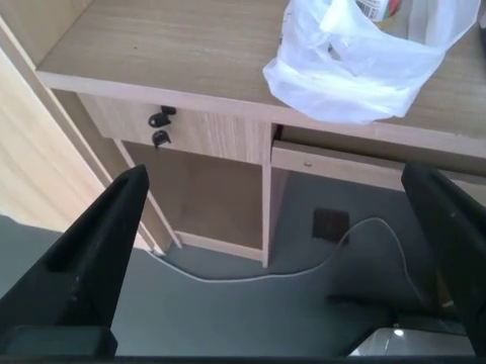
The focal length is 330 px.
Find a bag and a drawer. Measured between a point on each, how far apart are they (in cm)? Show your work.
Bag: pixel (329, 57), depth ≈ 29.5 cm
Drawer: pixel (228, 137), depth ≈ 49.0 cm
Gap across the image ≈ 10.6 cm
Depth gap = 49.0 − 29.5 = 19.5 cm
Distance = √(gap across the image² + depth gap²) = √(10.6² + 19.5²) = 22.2 cm
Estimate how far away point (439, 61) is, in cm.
31.8
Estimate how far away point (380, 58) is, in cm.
27.5
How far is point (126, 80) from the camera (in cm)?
42.5
